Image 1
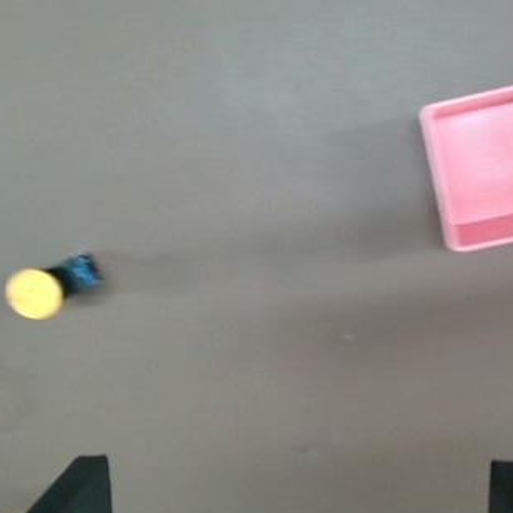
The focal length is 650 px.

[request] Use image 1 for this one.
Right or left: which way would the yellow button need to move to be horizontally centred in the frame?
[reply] right
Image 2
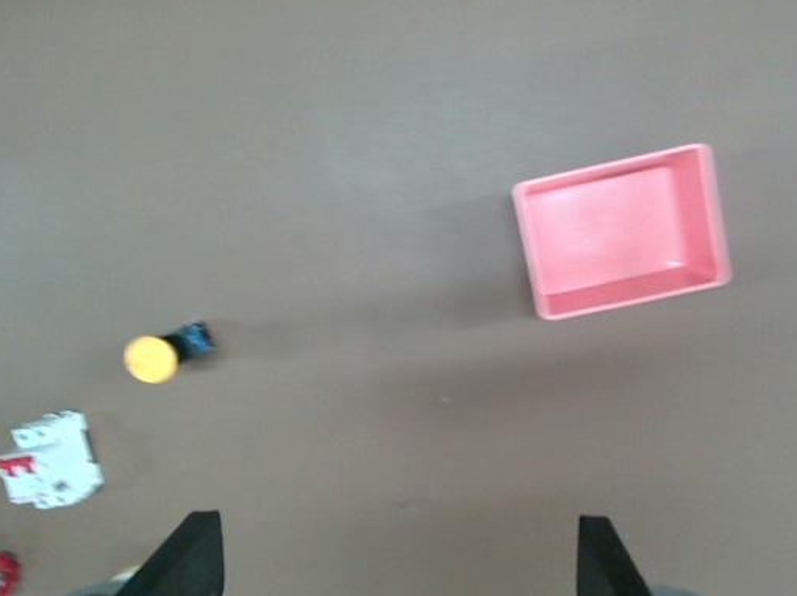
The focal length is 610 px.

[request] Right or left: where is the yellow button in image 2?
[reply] left
